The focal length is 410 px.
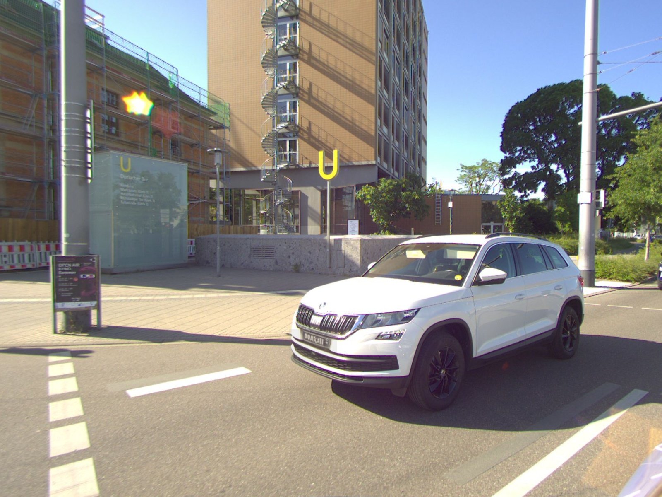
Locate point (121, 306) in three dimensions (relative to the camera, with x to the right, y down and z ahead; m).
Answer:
(-4.44, 1.18, 8.84)

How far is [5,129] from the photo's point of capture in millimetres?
18695

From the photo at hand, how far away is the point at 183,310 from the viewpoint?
8.61 meters

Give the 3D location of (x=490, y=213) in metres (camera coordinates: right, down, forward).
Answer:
(17.41, -3.73, 44.54)

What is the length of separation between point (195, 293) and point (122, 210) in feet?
20.3

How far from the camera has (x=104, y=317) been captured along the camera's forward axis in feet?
26.0

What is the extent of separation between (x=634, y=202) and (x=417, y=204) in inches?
689

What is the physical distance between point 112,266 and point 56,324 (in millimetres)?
7924

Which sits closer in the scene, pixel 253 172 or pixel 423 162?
pixel 253 172

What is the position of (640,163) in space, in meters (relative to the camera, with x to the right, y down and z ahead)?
(14.17, -3.73, 18.47)

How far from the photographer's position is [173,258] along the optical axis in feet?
55.1

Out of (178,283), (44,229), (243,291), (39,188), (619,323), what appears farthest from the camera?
(39,188)

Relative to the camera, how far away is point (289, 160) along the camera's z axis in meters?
38.0

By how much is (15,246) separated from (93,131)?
1172 cm

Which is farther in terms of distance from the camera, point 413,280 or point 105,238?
point 105,238

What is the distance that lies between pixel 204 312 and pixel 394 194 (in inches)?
1135

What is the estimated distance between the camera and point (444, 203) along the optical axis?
39374 millimetres

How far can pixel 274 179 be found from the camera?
38044 millimetres

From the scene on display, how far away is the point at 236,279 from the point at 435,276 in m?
9.71

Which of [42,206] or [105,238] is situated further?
[42,206]

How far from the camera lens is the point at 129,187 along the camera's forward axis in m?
14.9

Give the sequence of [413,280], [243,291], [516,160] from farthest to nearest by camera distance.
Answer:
[516,160] > [243,291] > [413,280]

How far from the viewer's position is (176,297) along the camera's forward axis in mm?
9898
